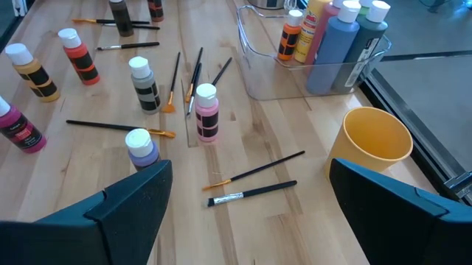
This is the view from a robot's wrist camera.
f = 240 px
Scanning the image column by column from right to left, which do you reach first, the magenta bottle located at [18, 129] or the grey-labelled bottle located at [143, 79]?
The grey-labelled bottle.
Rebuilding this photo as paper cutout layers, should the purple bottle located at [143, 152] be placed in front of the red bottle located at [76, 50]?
Yes.
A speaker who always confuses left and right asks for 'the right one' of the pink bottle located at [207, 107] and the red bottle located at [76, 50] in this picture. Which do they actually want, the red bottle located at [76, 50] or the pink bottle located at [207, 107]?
The red bottle.
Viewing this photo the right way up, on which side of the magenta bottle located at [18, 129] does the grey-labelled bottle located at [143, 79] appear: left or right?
Right.
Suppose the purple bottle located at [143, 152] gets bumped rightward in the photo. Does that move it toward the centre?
Yes.
